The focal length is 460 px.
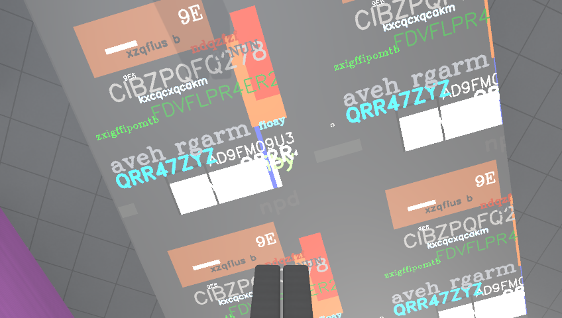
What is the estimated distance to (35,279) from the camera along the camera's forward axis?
175 mm

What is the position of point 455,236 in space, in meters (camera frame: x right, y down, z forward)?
(0.063, 0.028, 0.163)

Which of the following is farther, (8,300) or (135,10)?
(8,300)

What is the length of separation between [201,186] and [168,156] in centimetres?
1.5

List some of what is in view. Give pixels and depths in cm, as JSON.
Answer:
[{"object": "book", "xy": [299, 149], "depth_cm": 15.0}]

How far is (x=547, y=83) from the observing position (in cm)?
16.6

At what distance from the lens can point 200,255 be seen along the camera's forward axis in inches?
6.33

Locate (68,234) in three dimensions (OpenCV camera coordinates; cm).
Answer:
(-8.2, 2.9, 17.7)

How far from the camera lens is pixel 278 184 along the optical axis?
0.15m

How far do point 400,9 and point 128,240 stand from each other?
13.0 centimetres

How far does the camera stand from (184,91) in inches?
5.59

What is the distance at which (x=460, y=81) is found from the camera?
145 mm

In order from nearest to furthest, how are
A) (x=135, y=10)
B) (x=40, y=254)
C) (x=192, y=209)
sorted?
1. (x=135, y=10)
2. (x=192, y=209)
3. (x=40, y=254)

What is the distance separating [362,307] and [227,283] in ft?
0.17

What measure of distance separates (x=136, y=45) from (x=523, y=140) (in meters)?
0.14

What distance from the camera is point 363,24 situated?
13.8 cm

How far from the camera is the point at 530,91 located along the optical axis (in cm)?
16.7

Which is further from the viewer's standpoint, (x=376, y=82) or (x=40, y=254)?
(x=40, y=254)
